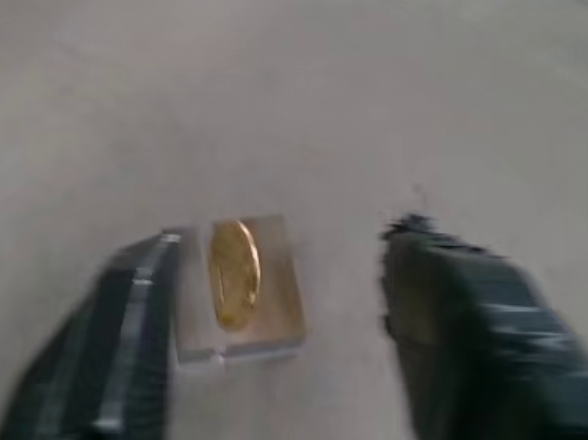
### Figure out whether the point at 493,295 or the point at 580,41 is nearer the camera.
point at 493,295

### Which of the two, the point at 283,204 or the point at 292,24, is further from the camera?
point at 292,24

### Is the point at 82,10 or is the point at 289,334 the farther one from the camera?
point at 82,10

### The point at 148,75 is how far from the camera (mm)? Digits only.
193

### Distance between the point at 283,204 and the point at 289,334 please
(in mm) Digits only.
42

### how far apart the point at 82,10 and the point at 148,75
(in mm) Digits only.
38

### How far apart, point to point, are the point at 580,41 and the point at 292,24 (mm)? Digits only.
104

